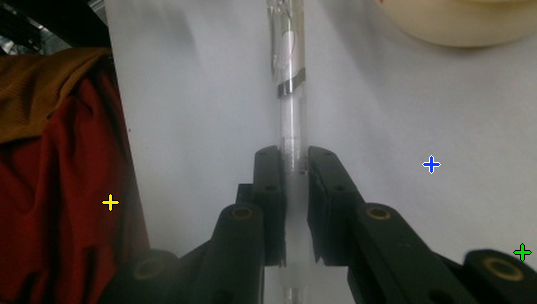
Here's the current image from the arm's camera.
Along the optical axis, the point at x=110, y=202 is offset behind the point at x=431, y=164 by 10.2 centimetres.
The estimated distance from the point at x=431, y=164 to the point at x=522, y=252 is 5.1 centimetres.
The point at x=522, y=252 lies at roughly 12.0 centimetres from the camera.
